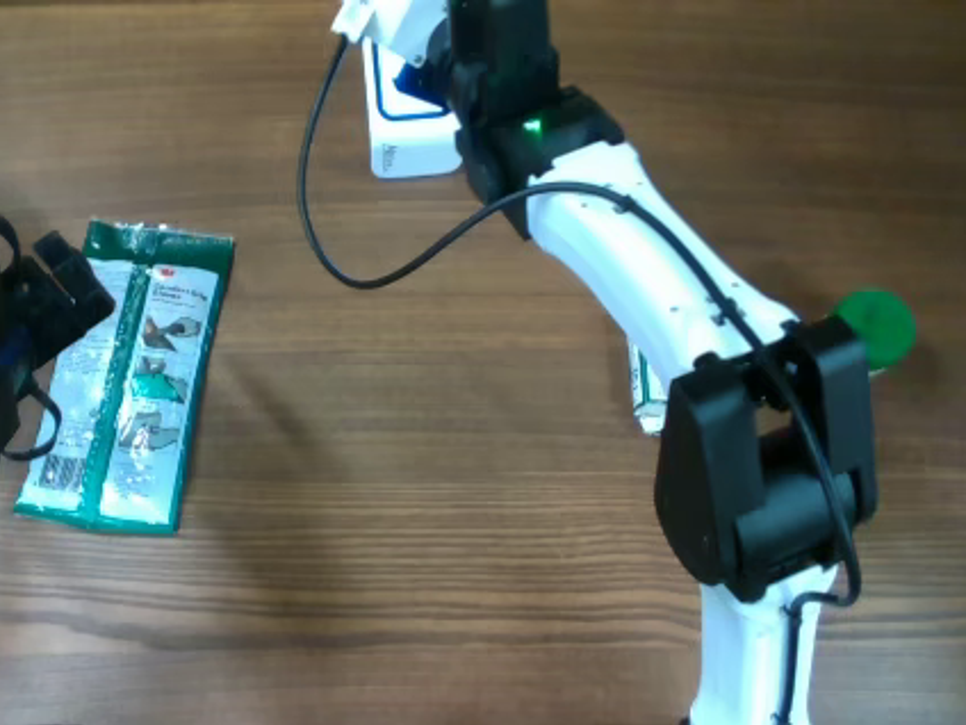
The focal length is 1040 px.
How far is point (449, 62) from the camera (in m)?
0.72
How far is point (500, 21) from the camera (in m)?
0.62
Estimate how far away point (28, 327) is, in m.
0.69
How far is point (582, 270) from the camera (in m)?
0.61
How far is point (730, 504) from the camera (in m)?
0.51
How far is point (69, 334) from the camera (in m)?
0.71
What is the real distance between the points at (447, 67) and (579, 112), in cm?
12.4
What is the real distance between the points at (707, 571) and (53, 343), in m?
0.44
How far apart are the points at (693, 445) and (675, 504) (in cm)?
5.9
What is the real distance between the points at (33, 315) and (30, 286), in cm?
2.1
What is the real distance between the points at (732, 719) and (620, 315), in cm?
26.2
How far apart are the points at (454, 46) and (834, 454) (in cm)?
34.2
